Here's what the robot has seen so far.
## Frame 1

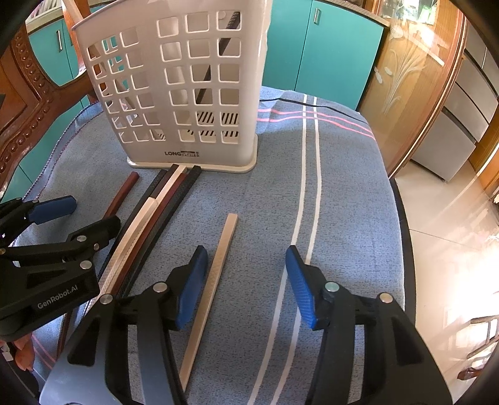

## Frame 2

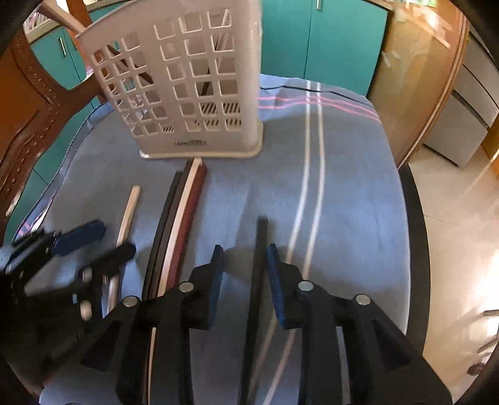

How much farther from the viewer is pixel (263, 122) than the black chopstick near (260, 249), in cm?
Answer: 7.0 cm
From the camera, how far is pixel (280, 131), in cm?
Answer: 18.1 cm
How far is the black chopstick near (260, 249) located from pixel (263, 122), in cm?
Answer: 13.8 cm
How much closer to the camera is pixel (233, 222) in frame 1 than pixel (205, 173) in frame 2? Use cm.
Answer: 2.9 cm
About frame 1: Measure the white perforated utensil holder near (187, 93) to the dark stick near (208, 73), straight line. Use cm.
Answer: 1.9 cm
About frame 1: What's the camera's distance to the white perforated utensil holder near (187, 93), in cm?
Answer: 10.6 cm
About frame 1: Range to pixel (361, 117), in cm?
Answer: 21.6 cm
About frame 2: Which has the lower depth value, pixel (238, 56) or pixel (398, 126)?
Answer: pixel (238, 56)
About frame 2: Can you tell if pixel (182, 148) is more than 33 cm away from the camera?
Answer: nope
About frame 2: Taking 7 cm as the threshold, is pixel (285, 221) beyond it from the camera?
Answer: yep
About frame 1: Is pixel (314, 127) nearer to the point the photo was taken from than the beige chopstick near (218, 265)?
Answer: nope
